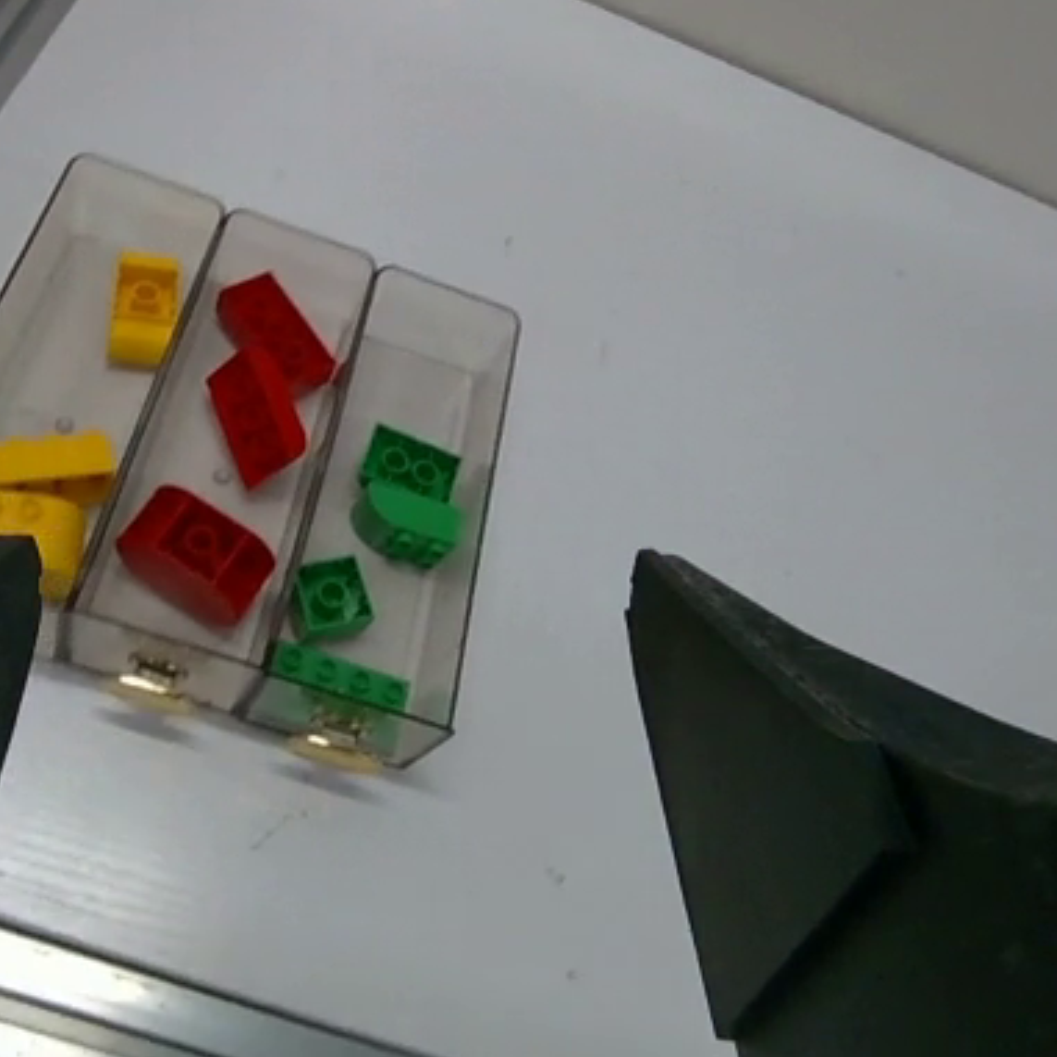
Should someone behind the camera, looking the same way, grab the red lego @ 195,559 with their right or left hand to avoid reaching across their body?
left
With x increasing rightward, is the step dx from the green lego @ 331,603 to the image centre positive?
yes
